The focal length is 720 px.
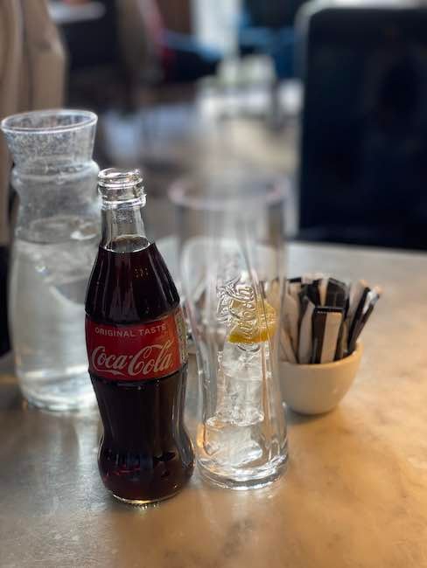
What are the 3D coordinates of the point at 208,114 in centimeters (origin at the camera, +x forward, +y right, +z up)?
(482, -3, 114)

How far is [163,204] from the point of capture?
326cm

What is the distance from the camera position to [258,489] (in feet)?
1.92

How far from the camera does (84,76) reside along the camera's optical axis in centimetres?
333

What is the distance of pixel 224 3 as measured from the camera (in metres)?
5.11

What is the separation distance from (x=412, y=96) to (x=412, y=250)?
1.11 feet

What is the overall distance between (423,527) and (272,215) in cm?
264

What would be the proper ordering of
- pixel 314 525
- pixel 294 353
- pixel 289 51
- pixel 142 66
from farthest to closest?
pixel 289 51
pixel 142 66
pixel 294 353
pixel 314 525

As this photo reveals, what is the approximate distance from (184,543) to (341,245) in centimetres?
107

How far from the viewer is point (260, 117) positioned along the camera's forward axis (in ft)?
15.3

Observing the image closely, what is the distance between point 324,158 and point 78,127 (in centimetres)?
103

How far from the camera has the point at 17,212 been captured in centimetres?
75

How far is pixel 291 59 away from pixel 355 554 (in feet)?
12.5

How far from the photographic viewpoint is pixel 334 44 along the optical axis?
1548 mm

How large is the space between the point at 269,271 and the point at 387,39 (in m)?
0.89

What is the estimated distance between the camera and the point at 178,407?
581mm

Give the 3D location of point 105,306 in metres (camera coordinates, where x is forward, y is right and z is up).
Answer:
(0.53, -0.08, -0.02)

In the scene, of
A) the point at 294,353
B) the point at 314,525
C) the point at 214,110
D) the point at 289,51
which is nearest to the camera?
the point at 314,525

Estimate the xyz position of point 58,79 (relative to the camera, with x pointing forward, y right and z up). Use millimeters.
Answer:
(920, -199, 264)

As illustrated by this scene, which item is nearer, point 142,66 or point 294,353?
point 294,353

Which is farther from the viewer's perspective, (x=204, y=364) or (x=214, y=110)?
(x=214, y=110)

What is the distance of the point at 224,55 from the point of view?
13.1 ft

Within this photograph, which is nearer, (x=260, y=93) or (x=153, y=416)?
(x=153, y=416)
